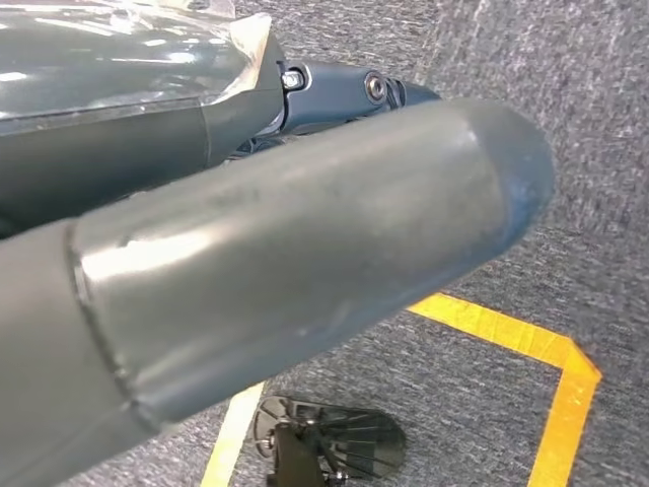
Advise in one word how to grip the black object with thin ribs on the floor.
Gently
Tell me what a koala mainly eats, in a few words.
Mostly eucalyptus leaves
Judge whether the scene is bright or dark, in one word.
Bright
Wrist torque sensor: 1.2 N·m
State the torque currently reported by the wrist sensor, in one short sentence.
The wrist torque sensor reads 1.2 N·m.
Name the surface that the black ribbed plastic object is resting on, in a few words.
The grey carpeted floor
What's the depth to the yellow floor marking located at (538, 354)? No need to be exact.
Roughly 14 cm
